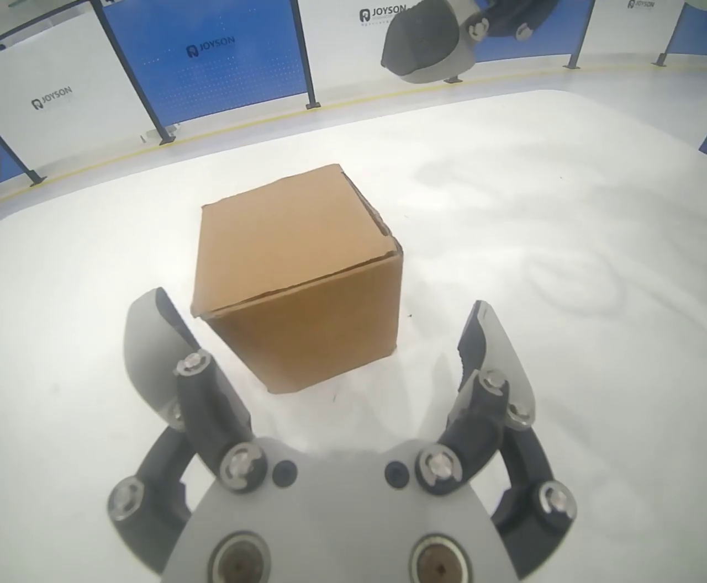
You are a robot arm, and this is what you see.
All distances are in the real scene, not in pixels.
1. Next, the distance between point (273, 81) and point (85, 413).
About 3.140 m.
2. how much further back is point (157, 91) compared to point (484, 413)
About 2.249 m.
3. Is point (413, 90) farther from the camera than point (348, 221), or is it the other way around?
Point (413, 90).
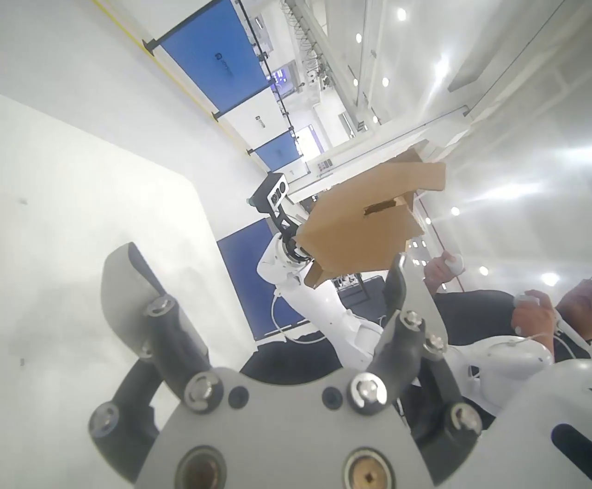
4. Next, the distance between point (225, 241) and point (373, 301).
About 1.372 m.
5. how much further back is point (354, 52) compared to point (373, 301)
About 3.303 m.
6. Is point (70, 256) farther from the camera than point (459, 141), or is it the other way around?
Point (459, 141).
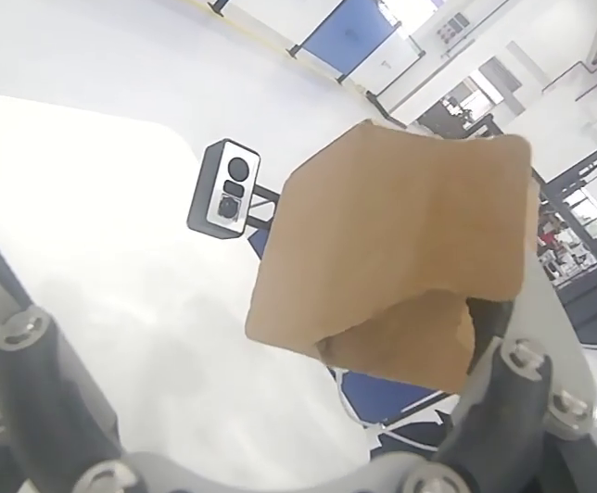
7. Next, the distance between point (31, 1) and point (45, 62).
About 0.446 m.
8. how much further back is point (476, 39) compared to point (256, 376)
About 4.769 m.
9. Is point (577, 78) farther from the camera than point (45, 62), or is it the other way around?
Point (577, 78).
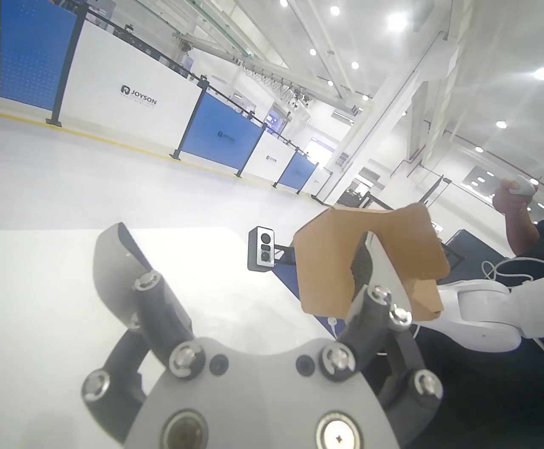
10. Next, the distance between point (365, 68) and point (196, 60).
About 4.313 m.
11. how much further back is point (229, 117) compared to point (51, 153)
About 1.635 m.
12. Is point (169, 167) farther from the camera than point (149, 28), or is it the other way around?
Point (149, 28).
